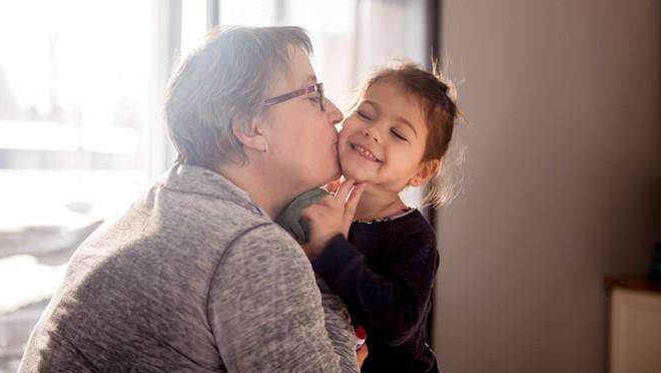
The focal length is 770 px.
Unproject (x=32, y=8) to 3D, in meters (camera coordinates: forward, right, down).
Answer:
(2.35, -0.91, -0.54)

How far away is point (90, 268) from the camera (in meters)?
1.13

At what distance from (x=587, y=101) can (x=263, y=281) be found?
318 cm

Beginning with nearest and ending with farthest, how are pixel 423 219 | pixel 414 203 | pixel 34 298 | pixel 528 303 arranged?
pixel 423 219
pixel 34 298
pixel 414 203
pixel 528 303

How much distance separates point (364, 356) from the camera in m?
1.45

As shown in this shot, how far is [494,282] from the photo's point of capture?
3.59 m

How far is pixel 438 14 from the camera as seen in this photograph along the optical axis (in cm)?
332

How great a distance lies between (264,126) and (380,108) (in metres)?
0.46

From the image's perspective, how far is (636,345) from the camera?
372cm

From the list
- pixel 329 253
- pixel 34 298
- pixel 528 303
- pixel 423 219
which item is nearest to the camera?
pixel 329 253

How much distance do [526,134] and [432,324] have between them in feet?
3.38

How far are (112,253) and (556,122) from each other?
304cm

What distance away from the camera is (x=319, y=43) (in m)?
2.99

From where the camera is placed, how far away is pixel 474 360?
11.6ft

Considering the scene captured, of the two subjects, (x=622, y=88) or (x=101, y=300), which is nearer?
(x=101, y=300)

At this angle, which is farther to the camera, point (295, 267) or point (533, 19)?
point (533, 19)

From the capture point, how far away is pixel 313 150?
4.61ft

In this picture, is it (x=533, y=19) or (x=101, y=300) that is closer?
(x=101, y=300)

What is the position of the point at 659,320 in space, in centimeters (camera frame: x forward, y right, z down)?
(355, 153, 62)

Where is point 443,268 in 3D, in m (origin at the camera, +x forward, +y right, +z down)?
(3.42, 0.50, 0.37)

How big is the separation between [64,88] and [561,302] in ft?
8.51

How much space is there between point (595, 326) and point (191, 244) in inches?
130

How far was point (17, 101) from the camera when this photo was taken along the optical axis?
2.32 metres
